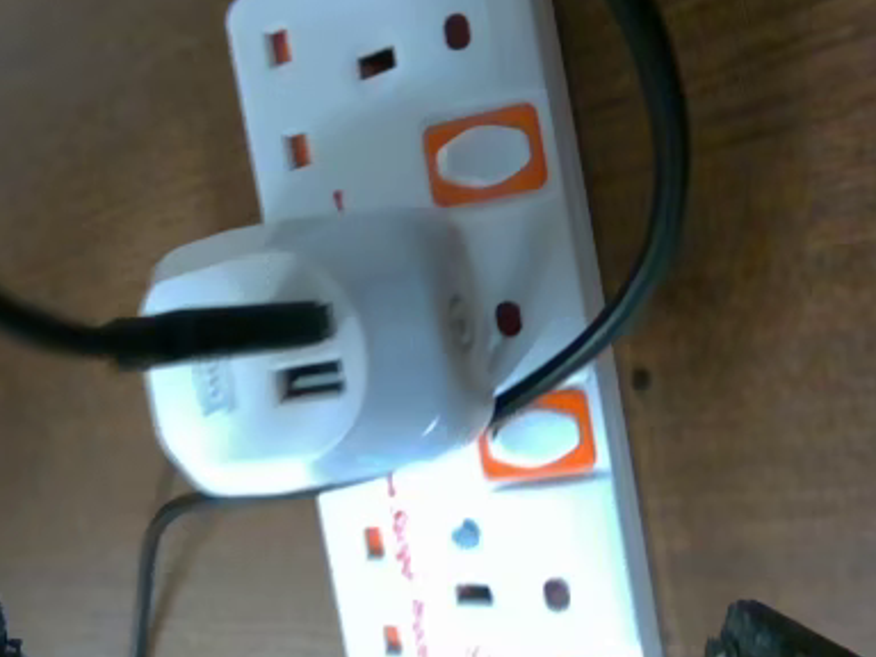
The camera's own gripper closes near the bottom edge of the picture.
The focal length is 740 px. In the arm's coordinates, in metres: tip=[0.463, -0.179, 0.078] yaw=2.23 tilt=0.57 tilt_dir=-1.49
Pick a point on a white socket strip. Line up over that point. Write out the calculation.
White socket strip: at (398, 53)
Spot straight below the gripper: (510, 504)
Gap right in the picture ≈ -0.025 m
Gap up in the picture ≈ 0.088 m
Picture right, in the arm's axes = (cos(yaw), sin(yaw)) = (cos(2.23), sin(2.23)) = (-0.612, 0.790)
Picture up, in the arm's axes = (-sin(yaw), cos(yaw)) = (-0.790, -0.612)
Move = gap right × picture right + gap up × picture up = -0.025 × (-0.612, 0.790) + 0.088 × (-0.790, -0.612) = (-0.054, -0.074) m
Target = tip + move = (0.463, -0.179) + (-0.054, -0.074) = (0.409, -0.253) m
Length of the move = √((-0.054)² + (-0.074)²) = 0.092 m
Lined up to begin with (within 0.02 m)? 0.092 ≥ 0.02, so no
